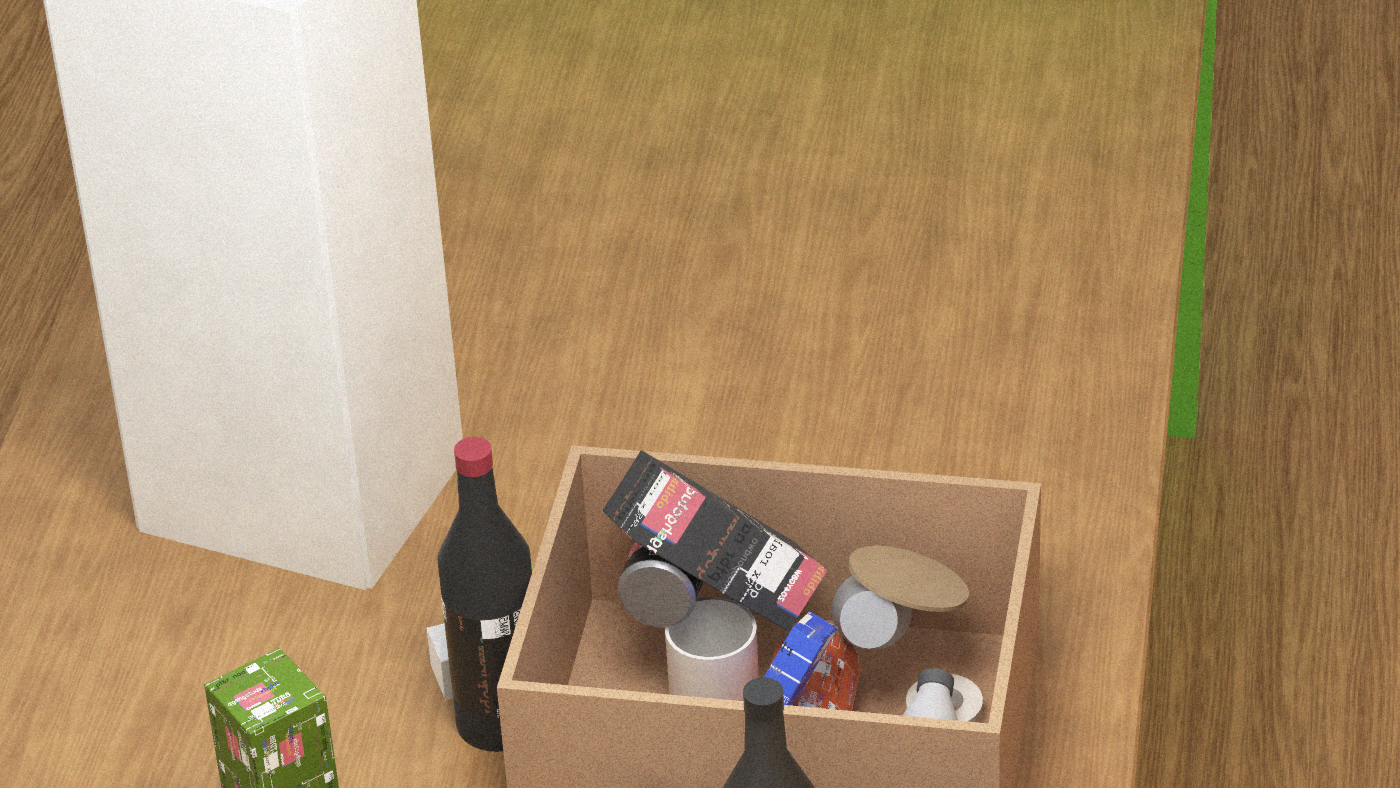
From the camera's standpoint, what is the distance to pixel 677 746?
3.127 meters

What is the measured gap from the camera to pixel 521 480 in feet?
11.735

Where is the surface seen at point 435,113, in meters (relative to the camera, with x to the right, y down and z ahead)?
(-0.271, -0.287, 4.030)

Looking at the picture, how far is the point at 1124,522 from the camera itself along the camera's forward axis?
349.7 cm

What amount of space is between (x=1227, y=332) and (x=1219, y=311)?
0.136ft

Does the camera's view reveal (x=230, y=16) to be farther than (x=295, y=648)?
No

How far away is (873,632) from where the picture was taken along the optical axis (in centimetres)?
322.2

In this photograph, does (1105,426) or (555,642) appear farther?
(1105,426)

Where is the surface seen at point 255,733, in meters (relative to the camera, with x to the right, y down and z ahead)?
(-0.342, 0.261, 3.033)

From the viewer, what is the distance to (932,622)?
3391mm

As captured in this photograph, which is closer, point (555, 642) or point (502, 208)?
point (555, 642)

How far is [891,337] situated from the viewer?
3715 mm

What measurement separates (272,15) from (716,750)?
67.7cm

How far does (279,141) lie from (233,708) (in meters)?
0.465

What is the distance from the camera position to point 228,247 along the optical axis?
3.274 meters

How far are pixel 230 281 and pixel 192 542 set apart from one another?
0.327 meters

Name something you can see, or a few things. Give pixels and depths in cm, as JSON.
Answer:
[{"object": "cup", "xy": [868, 617], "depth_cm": 322.2}]

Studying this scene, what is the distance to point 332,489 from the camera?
3407 millimetres
